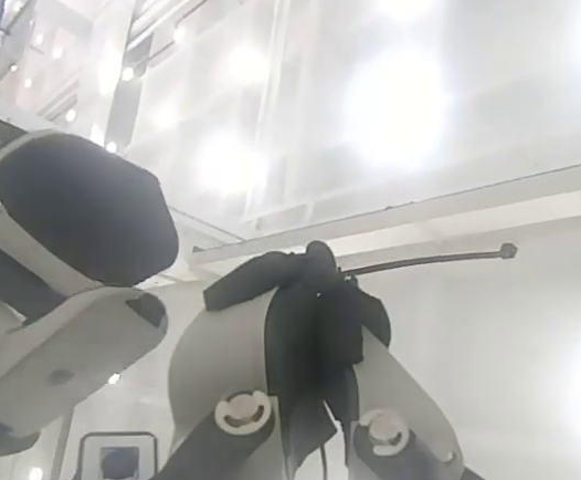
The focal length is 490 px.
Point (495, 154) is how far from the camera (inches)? Maybe 229.3 in.
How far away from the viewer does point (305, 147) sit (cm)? It's about 852.2 cm away.
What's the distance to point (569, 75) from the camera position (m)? Depth: 5.463 m.
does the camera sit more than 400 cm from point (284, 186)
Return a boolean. true
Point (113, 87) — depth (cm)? Roughly 997.0 cm from the viewpoint.
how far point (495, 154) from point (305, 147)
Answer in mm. Roughly 3482 mm in a straight line.
